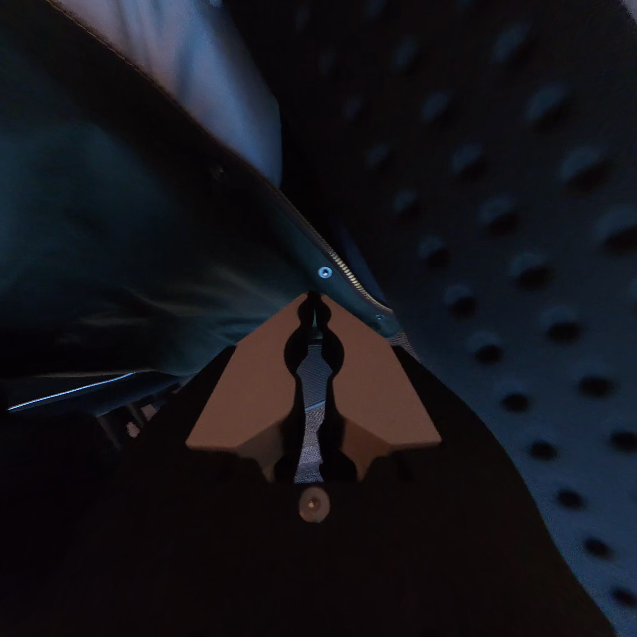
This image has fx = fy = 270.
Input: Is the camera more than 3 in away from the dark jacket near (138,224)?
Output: Yes
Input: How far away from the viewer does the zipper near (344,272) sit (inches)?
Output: 5.5 in
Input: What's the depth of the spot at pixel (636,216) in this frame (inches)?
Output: 3.1 in
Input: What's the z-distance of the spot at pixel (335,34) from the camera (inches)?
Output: 4.1 in
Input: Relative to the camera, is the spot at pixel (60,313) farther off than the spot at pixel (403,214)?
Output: Yes
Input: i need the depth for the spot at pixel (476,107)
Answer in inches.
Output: 3.5 in
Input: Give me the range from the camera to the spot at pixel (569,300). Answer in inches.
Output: 3.5 in
